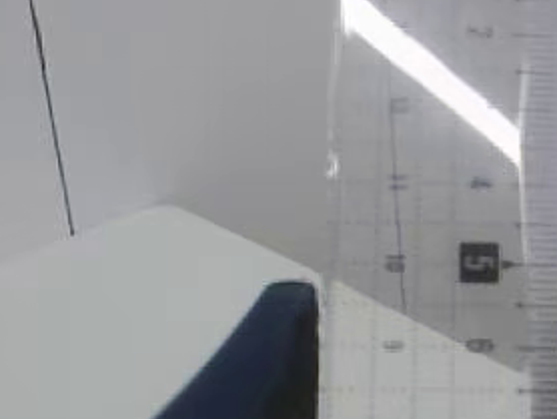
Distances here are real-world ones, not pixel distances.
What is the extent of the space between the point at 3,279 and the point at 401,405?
819 millimetres

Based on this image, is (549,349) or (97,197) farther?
(97,197)

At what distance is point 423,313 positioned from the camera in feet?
0.410

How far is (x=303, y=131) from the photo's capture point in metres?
1.115

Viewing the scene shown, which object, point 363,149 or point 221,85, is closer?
point 363,149

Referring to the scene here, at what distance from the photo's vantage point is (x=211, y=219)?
107.3cm

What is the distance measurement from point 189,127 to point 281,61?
0.129 meters

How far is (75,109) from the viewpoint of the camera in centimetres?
93.3

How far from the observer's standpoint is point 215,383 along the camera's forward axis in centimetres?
9.7

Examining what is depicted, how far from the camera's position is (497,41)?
0.421 feet

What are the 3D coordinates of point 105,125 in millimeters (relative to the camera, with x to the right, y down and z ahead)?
(-161, -80, 958)

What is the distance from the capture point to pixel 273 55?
1.057 metres

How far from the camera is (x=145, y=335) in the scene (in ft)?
2.603

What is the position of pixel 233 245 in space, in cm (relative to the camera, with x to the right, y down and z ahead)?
(-4.0, 3.2, 91.9)

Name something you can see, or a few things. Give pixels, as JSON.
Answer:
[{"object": "clear ruler", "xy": [443, 89]}]

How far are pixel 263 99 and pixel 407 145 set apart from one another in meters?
0.947

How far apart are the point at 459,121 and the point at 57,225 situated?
0.862 m

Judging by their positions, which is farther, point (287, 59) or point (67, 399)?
point (287, 59)
